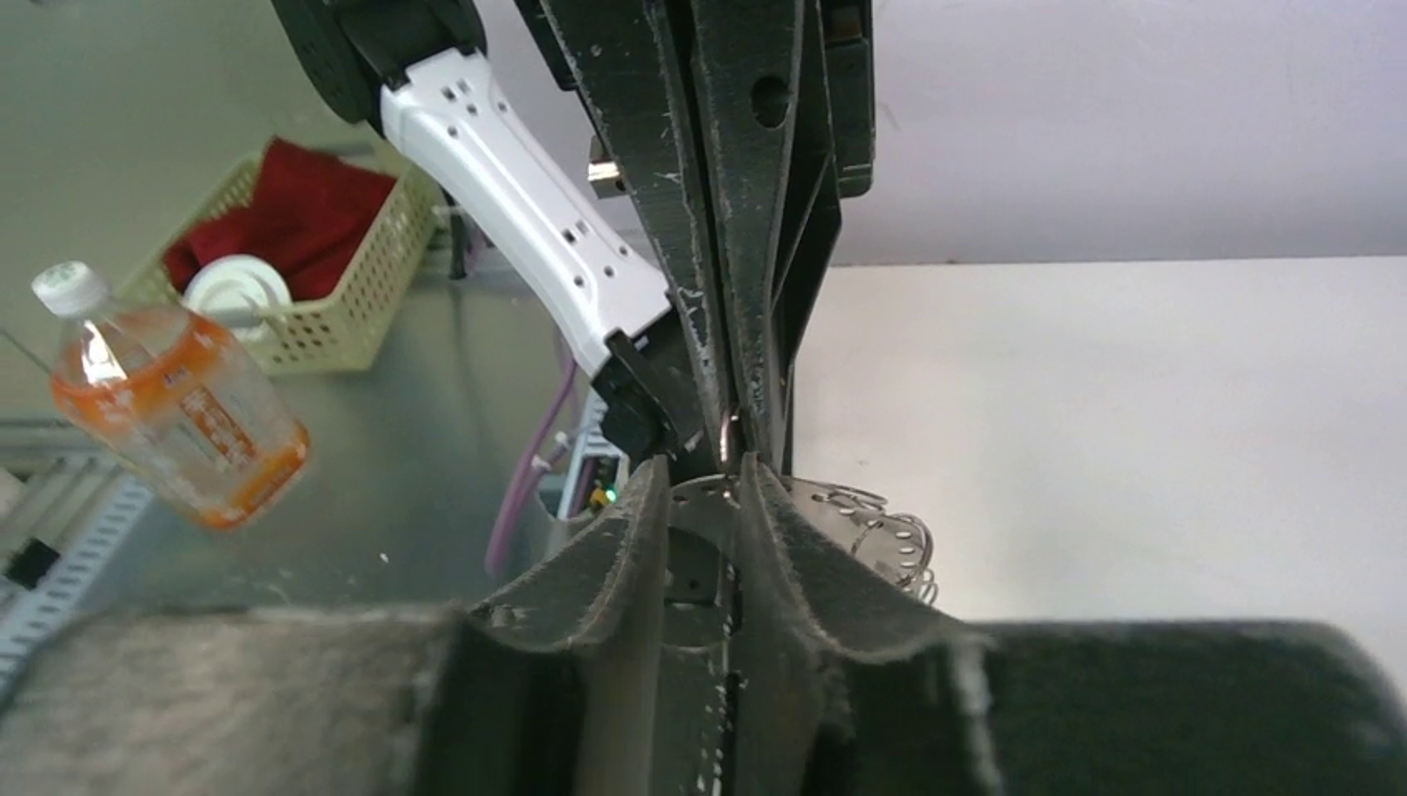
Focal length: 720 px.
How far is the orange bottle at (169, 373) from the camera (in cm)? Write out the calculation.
True span ≈ 9.7 cm
Opposite edges: (108, 447), (213, 322)
Span in pixels = √((213 − 108)² + (447 − 322)²) = 163 px
Distance from the camera = focal length × true span / span in pixels = 720 × 9.7 / 163 = 42.8 cm
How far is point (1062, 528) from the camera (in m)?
0.468
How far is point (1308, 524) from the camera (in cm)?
45.3
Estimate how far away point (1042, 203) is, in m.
0.674
